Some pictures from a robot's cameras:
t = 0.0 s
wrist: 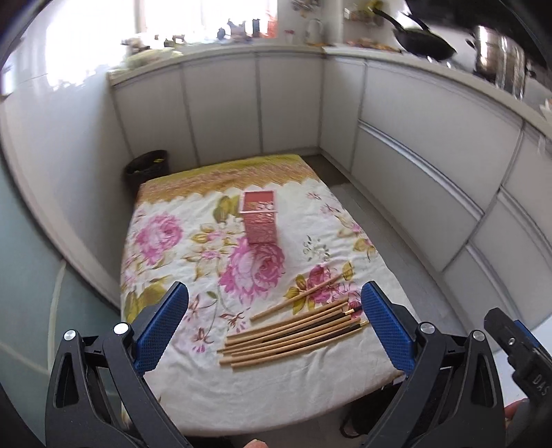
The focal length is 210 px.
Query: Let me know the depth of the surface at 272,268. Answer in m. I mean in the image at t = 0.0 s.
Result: about 0.447 m
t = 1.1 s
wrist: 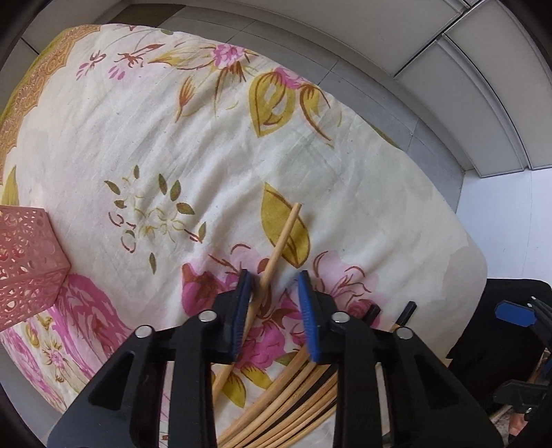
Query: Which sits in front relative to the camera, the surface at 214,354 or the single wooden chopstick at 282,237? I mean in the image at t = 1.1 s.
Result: the surface at 214,354
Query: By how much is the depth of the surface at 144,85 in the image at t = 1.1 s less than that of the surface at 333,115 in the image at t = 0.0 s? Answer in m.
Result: 1.006 m
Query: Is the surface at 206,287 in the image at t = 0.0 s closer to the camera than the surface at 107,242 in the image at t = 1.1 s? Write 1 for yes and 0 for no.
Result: 0
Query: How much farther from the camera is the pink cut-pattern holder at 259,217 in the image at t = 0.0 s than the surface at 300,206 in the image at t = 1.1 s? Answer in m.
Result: 0.316 m
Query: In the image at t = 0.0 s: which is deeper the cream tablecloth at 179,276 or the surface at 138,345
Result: the cream tablecloth at 179,276
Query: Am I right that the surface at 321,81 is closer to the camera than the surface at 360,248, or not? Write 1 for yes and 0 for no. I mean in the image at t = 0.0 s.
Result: 0
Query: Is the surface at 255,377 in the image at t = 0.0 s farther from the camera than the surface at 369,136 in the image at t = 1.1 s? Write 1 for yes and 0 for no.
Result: 1
